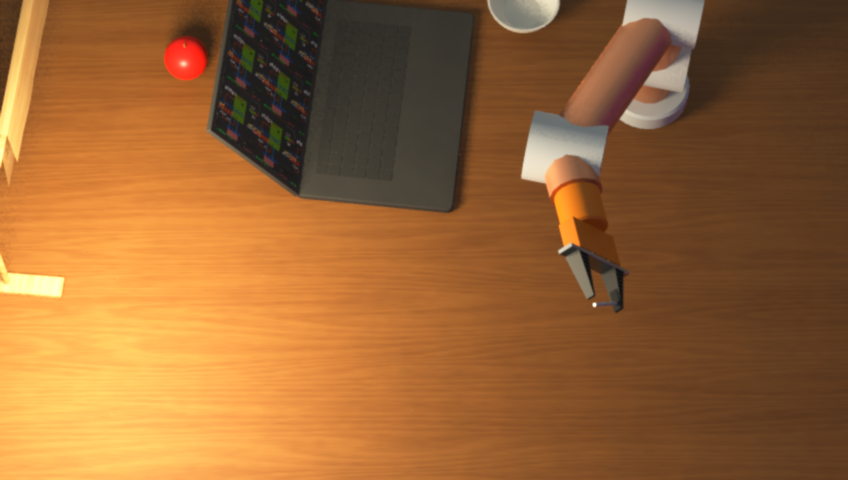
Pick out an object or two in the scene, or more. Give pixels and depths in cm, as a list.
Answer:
- laptop (345, 98): 328.6 cm

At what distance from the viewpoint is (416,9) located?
11.014ft

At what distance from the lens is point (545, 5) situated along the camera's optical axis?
11.043 ft

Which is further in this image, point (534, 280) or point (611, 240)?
point (534, 280)

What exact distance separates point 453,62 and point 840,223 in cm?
62.0

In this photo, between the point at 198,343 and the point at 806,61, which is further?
the point at 806,61

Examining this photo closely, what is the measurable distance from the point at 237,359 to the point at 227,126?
328 millimetres

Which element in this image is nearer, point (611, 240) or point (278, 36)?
point (611, 240)

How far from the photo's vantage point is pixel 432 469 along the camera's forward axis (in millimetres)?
3045

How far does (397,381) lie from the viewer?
3.101m

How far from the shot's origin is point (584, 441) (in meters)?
3.066

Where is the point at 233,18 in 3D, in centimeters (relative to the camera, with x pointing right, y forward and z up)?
(-27.2, 315.3, 31.6)

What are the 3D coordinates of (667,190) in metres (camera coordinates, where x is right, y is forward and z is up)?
(0.357, 3.240, 0.073)

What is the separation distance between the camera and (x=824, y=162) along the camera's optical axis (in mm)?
3264

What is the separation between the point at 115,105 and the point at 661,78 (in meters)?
0.809

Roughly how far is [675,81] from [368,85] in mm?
460

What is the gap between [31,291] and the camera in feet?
10.306

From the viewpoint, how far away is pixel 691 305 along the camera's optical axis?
3159 mm
